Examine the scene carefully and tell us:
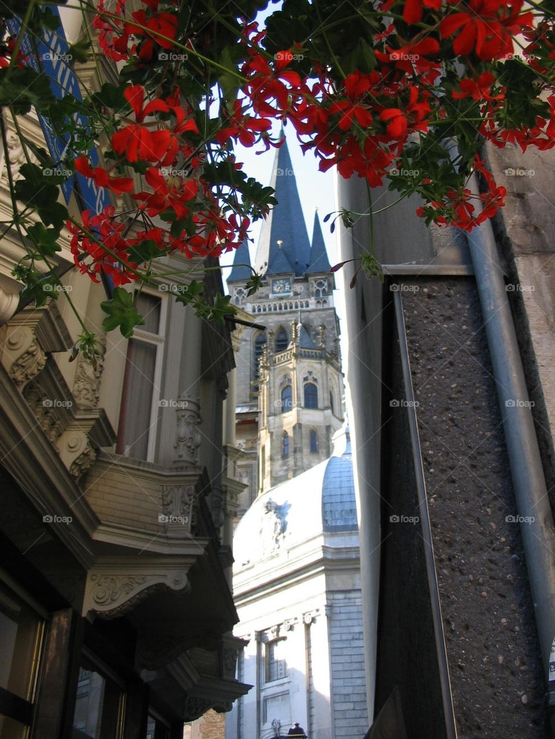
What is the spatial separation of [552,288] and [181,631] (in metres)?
7.86

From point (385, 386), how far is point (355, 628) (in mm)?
32958

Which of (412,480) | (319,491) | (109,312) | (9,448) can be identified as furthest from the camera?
(319,491)

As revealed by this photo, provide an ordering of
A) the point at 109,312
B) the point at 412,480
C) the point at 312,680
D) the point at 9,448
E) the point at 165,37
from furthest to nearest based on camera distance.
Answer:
the point at 312,680 > the point at 9,448 > the point at 412,480 > the point at 109,312 > the point at 165,37

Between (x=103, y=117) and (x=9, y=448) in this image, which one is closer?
(x=103, y=117)

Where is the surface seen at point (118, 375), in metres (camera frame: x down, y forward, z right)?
(0.07, 8.50, -1.89)

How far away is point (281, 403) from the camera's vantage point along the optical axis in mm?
76562

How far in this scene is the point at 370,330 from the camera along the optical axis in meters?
5.06

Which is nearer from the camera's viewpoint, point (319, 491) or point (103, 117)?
point (103, 117)

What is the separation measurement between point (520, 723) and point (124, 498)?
5707 mm

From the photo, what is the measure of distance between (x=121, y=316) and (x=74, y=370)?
574 centimetres

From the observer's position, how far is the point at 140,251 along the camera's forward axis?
7.74 feet

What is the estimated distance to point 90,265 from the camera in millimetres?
2852

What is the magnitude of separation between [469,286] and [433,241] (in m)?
0.27

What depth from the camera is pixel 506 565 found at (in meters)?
2.30

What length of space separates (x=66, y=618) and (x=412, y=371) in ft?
15.6

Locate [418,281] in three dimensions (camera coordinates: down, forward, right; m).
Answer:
(-0.36, 2.93, 0.58)

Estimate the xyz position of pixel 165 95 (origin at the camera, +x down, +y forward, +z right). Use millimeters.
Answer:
(-845, 2199, -346)

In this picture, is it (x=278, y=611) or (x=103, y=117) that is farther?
(x=278, y=611)

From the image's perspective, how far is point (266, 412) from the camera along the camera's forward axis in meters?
75.5

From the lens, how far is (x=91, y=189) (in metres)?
4.61

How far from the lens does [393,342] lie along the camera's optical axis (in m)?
3.03

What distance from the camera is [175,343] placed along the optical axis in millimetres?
9492
